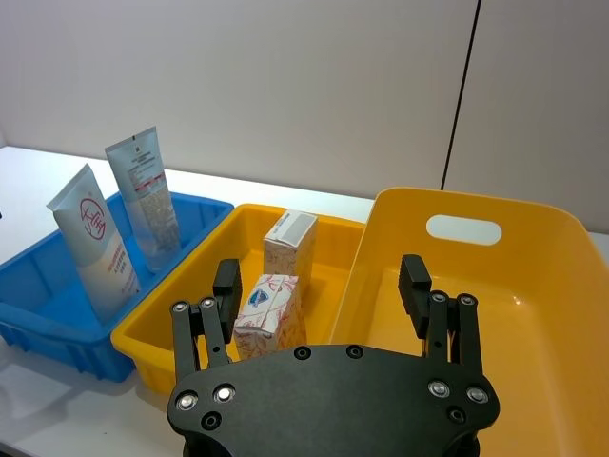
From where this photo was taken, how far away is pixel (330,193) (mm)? 638 millimeters.
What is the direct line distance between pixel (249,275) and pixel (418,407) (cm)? 38.0 centimeters.
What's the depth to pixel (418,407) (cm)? 10.3 centimeters.
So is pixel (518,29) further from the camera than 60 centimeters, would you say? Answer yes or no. No.
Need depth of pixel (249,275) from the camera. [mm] 469 millimeters.
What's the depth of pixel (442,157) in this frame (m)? 0.536 meters.
